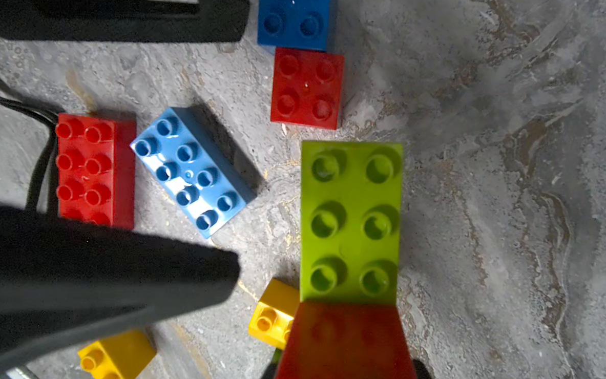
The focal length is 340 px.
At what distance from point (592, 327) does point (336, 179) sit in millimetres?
203

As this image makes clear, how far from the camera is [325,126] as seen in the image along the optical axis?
0.16 meters

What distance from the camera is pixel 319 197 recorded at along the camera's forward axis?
11.0 cm

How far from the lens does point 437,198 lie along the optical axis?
0.19 meters

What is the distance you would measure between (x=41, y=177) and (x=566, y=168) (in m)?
0.31

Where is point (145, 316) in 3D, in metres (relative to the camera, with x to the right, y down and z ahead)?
(-0.030, 0.023, 0.071)

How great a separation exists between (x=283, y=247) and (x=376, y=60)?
117 mm

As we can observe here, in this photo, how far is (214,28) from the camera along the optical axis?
0.12m

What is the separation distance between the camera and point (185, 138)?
195mm

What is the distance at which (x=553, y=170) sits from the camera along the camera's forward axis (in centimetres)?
17.9

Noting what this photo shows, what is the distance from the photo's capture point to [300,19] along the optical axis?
0.501 ft

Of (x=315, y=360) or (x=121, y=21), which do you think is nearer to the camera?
(x=315, y=360)

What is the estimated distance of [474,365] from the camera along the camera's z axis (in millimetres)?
207

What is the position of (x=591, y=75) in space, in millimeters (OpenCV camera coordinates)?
(156, -58, 167)

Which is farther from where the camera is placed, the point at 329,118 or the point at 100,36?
the point at 329,118

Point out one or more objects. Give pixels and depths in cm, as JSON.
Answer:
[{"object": "lime green oblong brick", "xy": [349, 220], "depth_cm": 10.9}]

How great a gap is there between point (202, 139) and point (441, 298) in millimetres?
167

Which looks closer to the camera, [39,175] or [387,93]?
[387,93]
